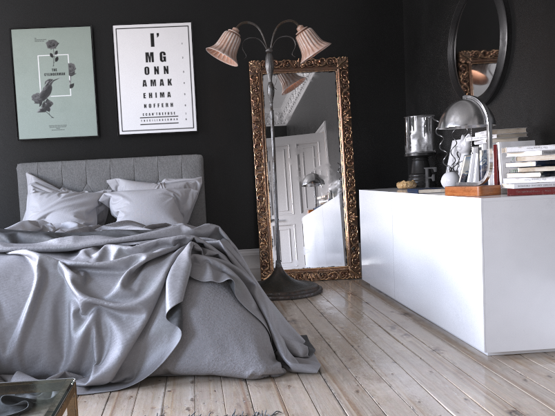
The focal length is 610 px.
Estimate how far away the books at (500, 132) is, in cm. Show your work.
Edge pixels: (475, 132), (526, 132)
Physical size ≈ 32.8 cm
Size in the image = 526 − 475 = 51 px
Distance from the camera = focal length × physical size / size in the image = 610 × 32.8 / 51 = 392.3 cm
